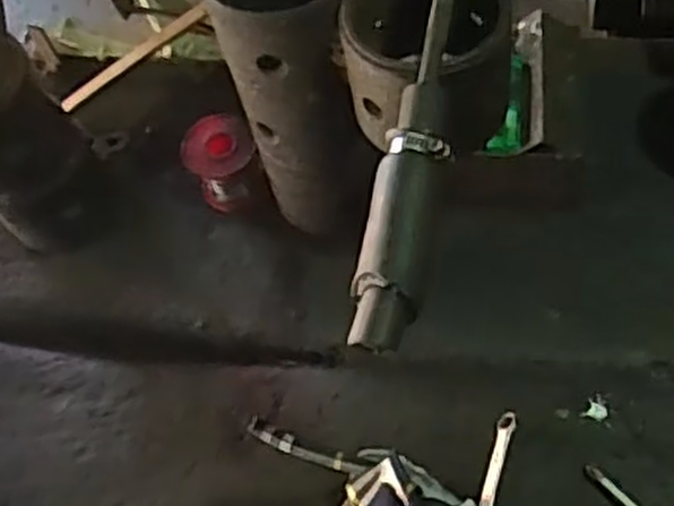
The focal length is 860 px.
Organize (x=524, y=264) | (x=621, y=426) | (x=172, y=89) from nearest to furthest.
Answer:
(x=621, y=426) → (x=524, y=264) → (x=172, y=89)

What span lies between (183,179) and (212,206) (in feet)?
0.124

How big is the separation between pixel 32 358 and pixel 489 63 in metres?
0.402

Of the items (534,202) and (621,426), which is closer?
(621,426)

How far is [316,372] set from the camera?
61.1 cm

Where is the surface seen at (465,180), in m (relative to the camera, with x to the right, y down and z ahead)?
(0.099, -0.056, 0.646)

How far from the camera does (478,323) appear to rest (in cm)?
61.0

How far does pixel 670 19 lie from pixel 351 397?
22.09 inches

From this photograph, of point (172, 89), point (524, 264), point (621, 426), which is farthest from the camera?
point (172, 89)

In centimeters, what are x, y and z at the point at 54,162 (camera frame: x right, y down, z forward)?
(-18.7, -6.3, 60.1)

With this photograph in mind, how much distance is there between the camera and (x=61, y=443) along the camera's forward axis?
614 millimetres

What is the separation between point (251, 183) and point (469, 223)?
0.168m

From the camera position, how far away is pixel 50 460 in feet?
2.012

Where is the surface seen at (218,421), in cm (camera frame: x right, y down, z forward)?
(-7.6, 11.1, 60.1)

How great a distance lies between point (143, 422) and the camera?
617mm

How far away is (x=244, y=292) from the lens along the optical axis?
2.113 ft

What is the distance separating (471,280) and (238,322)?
16.9 centimetres

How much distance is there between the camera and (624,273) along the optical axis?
610 mm

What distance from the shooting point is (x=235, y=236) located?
26.18 inches

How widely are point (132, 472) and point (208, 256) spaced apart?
15.8cm

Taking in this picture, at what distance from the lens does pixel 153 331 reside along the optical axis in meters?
0.646

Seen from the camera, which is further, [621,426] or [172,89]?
[172,89]
